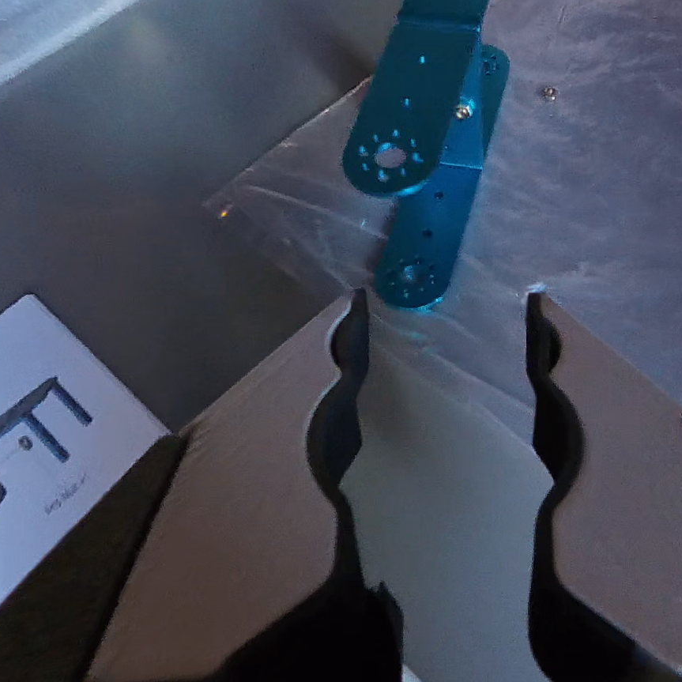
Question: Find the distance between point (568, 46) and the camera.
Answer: 9.8 in

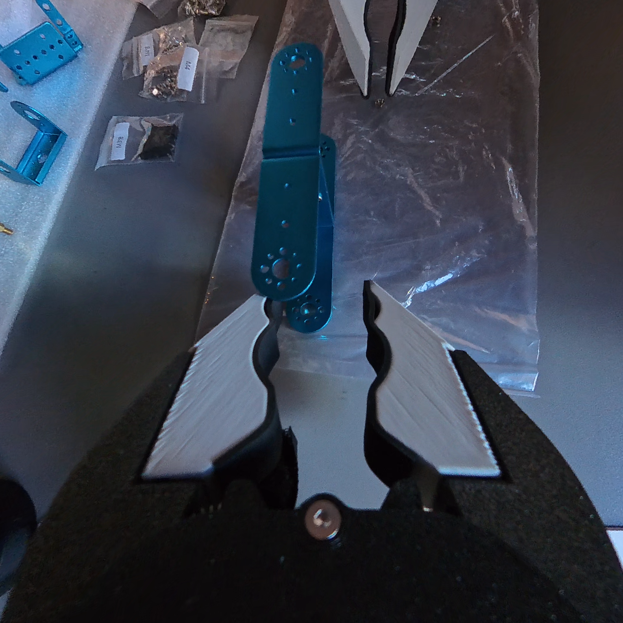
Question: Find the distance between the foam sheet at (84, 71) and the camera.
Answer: 10.0 in

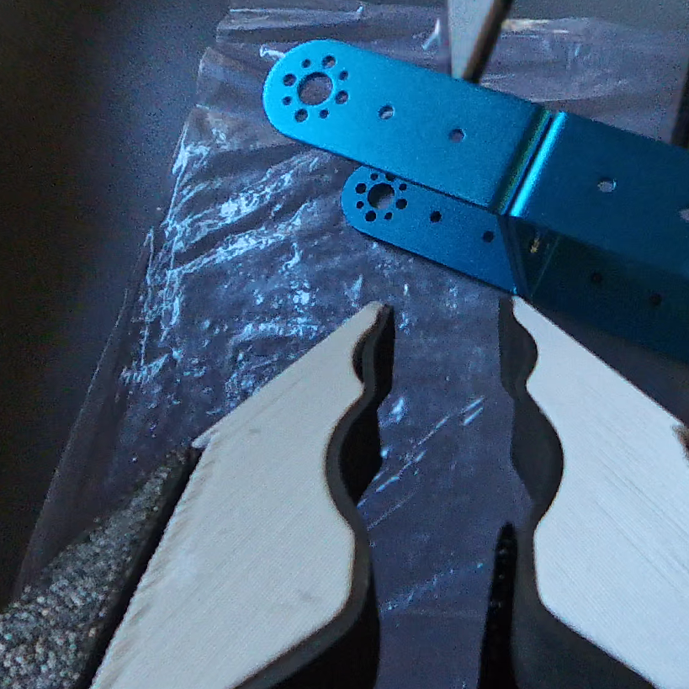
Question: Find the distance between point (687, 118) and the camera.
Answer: 5.5 in

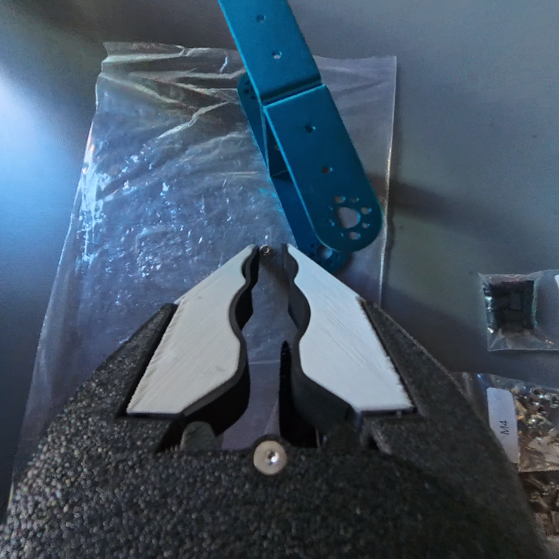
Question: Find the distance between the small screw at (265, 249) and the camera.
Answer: 6.1 in

